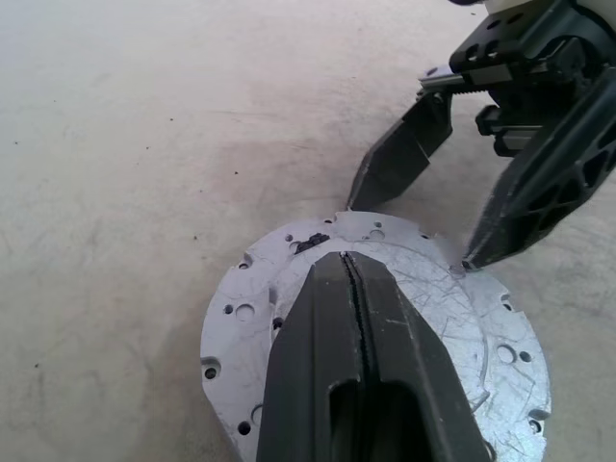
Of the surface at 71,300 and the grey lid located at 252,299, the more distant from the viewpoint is the surface at 71,300.
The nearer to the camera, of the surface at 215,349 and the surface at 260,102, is the surface at 215,349.
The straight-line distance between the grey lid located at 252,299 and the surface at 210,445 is 4.4 cm.
